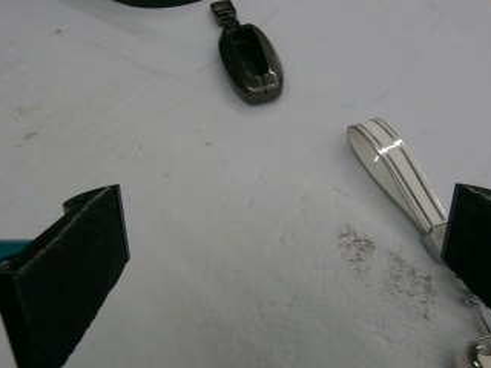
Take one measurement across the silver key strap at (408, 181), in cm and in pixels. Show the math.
Actual span: about 2.1 cm
Opposite edges: (389, 196), (423, 171)
Span in the image = sqrt((423 - 389)^2 + (196 - 171)^2) = 42 px
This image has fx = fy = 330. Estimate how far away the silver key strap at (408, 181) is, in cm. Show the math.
Depth = focal length * actual span / span in the image = 330 * 2.1 / 42 = 16.5 cm
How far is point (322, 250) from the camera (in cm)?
16.4
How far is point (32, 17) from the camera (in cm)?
33.7
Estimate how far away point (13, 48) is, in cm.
30.2
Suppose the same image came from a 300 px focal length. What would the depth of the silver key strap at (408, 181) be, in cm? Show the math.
Depth = focal length * actual span / span in the image = 300 * 2.1 / 42 = 15.0 cm
